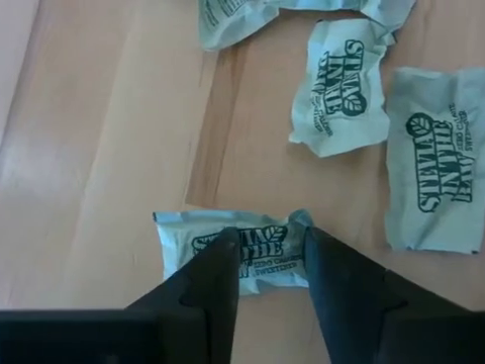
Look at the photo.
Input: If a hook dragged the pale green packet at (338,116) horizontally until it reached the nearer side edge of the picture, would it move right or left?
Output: Right.
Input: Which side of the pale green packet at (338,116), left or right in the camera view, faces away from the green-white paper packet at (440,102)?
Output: Left.
